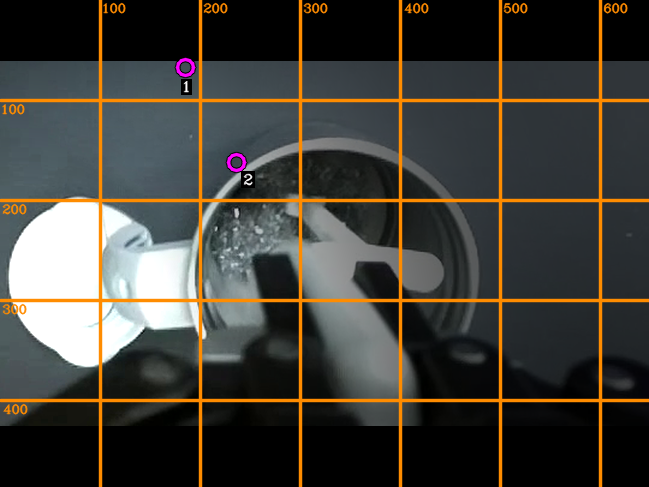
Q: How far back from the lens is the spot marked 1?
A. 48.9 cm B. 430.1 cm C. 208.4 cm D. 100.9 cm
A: A
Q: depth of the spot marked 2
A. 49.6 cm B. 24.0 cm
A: A
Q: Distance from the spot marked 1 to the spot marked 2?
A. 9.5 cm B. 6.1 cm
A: B
